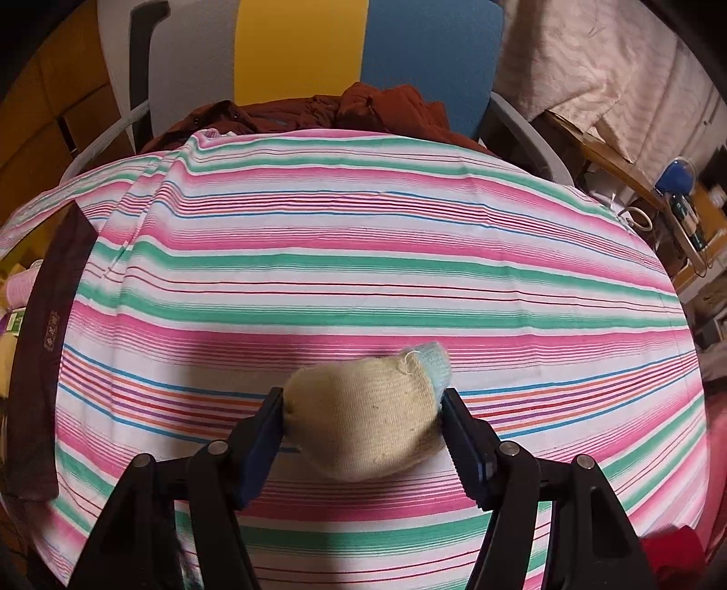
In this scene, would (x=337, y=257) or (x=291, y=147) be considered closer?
(x=337, y=257)

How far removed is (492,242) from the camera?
0.221m

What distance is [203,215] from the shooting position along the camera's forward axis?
0.685ft

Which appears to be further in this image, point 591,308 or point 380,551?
point 591,308

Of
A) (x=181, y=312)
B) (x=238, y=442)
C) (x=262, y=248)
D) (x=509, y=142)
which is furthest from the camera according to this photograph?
(x=509, y=142)

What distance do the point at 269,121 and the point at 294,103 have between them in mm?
147

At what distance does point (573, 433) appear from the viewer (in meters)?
0.146

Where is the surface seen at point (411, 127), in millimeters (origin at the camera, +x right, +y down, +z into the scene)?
(61, -236, 284)

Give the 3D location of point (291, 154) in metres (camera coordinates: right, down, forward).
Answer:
(-0.076, -0.176, 0.257)

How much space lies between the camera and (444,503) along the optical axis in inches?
4.91

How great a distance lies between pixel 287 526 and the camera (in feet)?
0.371

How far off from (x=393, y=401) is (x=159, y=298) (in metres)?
0.178

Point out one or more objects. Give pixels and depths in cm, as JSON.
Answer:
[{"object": "striped tablecloth", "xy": [364, 254], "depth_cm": 20.1}, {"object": "rolled beige knitted sock", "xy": [364, 418], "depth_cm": 10.1}]

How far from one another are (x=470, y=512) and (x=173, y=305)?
0.764ft

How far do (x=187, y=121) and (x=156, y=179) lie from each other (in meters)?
0.345

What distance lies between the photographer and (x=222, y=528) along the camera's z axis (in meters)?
0.045

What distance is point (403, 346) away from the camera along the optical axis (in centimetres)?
17.0

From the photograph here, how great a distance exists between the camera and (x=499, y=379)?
164 millimetres
